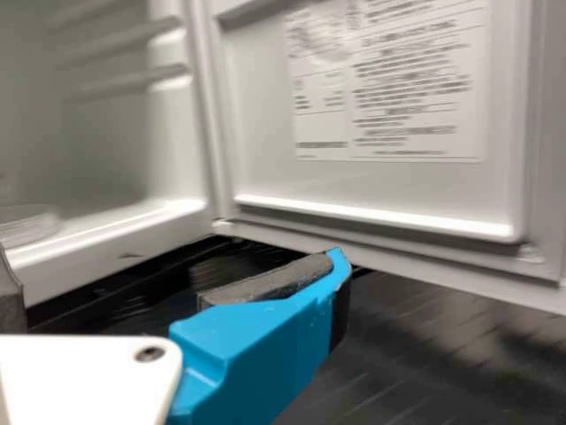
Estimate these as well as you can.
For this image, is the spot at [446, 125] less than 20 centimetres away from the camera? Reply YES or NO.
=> NO.
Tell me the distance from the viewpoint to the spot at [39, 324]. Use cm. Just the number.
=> 30.4
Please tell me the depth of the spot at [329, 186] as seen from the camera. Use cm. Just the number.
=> 32.6
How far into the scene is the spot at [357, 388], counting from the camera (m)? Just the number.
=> 0.230
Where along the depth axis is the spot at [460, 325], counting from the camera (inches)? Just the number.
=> 11.1
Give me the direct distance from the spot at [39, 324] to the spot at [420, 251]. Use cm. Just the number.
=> 28.6
